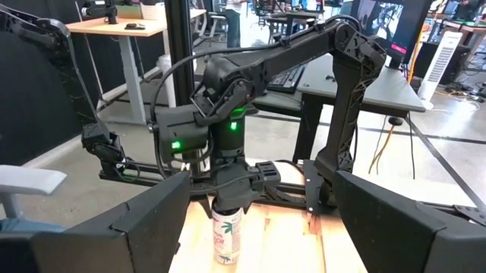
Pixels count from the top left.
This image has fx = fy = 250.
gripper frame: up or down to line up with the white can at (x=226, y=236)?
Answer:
down
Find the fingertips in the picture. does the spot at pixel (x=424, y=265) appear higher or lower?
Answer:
lower
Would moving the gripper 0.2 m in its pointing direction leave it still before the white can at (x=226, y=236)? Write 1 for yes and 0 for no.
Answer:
1
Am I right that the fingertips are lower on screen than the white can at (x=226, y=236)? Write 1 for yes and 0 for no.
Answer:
0
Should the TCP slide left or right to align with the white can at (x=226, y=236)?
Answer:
left
